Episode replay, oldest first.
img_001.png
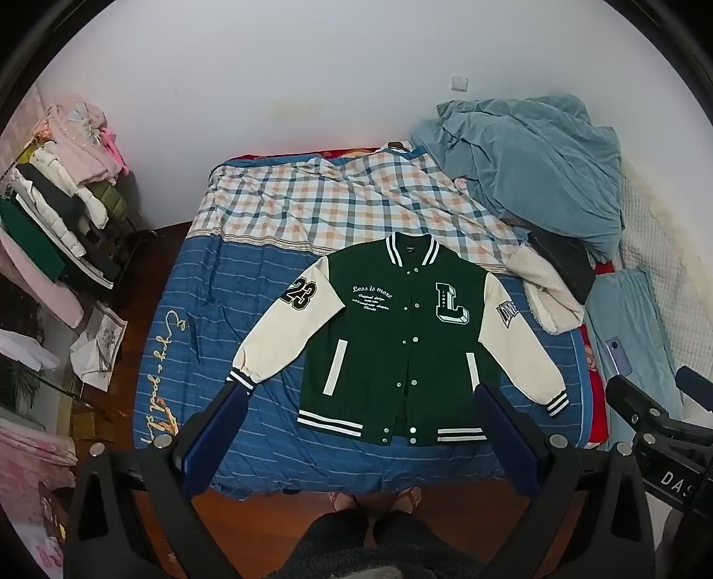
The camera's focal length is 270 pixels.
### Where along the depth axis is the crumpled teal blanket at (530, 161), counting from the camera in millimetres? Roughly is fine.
882 millimetres

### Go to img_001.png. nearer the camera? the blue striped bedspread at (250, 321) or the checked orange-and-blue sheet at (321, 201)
The blue striped bedspread

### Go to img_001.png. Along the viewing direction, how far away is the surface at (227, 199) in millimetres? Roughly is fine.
1080 millimetres

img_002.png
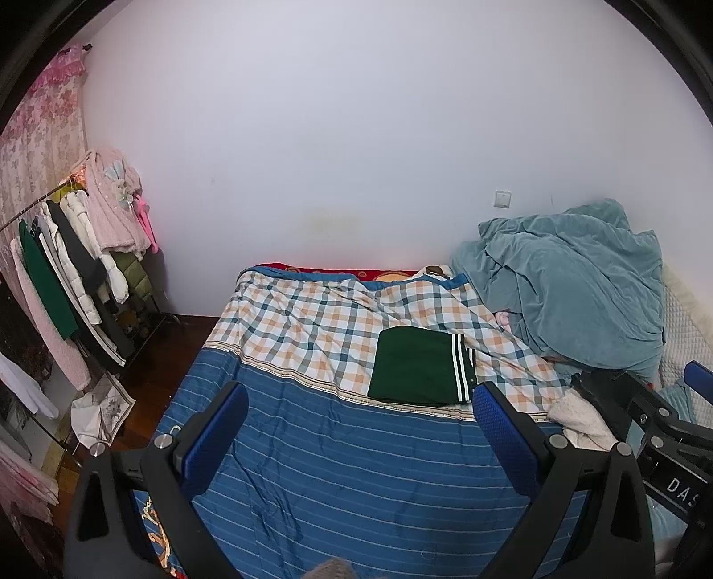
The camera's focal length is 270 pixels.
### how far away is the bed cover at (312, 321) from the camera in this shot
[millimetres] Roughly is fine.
1078 millimetres

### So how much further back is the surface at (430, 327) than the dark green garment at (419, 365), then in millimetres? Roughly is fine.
187 millimetres

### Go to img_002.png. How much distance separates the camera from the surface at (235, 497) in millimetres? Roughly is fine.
526 millimetres

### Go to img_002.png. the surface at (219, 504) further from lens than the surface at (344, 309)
No

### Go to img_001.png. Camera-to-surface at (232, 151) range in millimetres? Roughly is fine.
1271 millimetres

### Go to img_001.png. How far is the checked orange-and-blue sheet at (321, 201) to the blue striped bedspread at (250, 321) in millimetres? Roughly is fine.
576 millimetres

